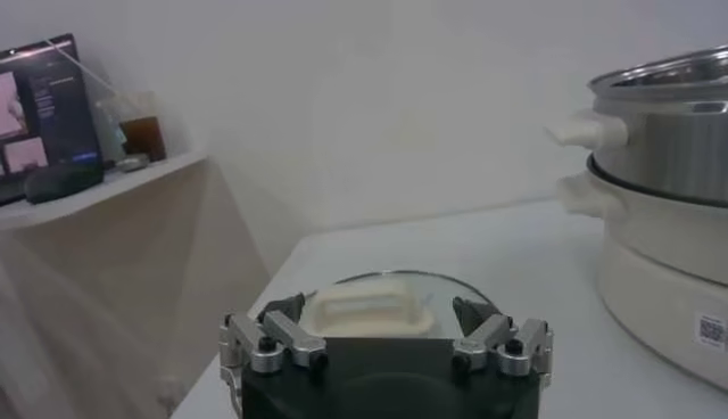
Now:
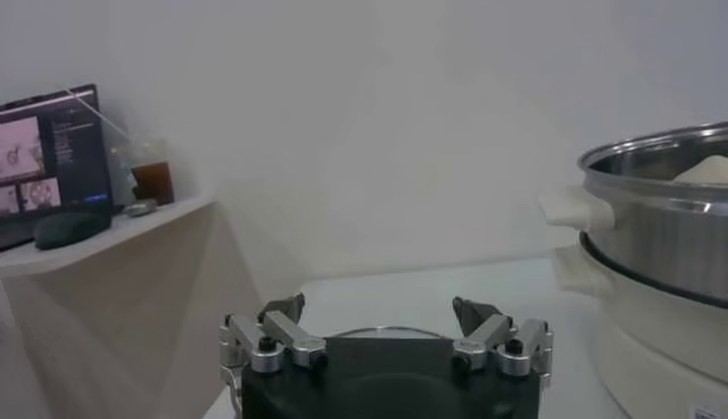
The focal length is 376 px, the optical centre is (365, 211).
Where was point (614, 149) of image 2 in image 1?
[625, 75]
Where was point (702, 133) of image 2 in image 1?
[716, 56]
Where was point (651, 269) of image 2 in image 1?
[663, 181]
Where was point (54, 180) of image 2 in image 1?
[38, 139]
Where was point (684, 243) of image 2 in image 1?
[700, 148]
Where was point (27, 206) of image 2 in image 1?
[13, 168]
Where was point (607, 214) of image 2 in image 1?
[620, 130]
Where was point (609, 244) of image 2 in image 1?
[619, 164]
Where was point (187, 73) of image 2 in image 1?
[171, 20]
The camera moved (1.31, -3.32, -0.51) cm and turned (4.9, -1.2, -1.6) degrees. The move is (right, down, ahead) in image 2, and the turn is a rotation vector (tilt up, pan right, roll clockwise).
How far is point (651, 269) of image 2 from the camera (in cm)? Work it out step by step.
Match in image 1: (663, 181)
Lens distortion: small
With the camera's turn undone = (663, 181) rotated by (-4.9, 1.2, 1.6) degrees = (676, 222)
Shift in y = 222 - 269 = -47 px
Pixels from centre = 222 - 211 = 11 px
Depth = (focal length · move down - pixels from centre · move ahead) / shift = (376 · (-3.32) - 11 · (-0.51)) / (-47) = (-1248.32 - (-5.61)) / (-47) = -1242.71 / (-47) = 26.4 cm
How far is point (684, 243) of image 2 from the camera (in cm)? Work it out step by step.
Match in image 1: (700, 148)
Lens distortion: small
With the camera's turn undone = (700, 148) rotated by (-4.9, 1.2, 1.6) degrees = (712, 189)
Shift in y = 189 - 243 = -54 px
Pixels from centre = 189 - 211 = -22 px
Depth = (focal length · move down - pixels from centre · move ahead) / shift = (376 · (-3.32) - (-22) · (-0.51)) / (-54) = (-1248.32 - 11.22) / (-54) = -1259.54 / (-54) = 23.3 cm
